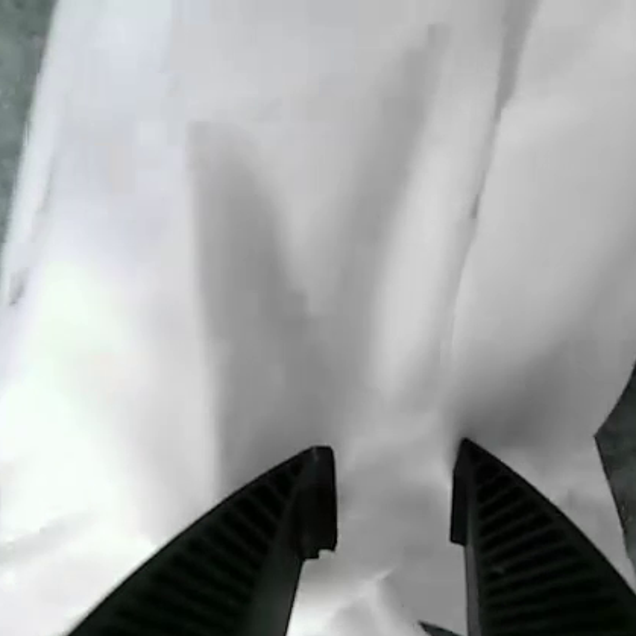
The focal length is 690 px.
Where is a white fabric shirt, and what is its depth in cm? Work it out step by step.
Location: (371, 228)
Endpoints: (1, 271), (623, 386)
Apparent size = √((623 − 1)² + (386 − 271)²) = 633 px
Actual size ≈ 13.6 cm
Distance = focal length × actual size / apparent size = 690 × 13.6 / 633 = 14.8 cm
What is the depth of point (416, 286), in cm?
13.5
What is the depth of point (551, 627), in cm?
9.2
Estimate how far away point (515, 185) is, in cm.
12.9
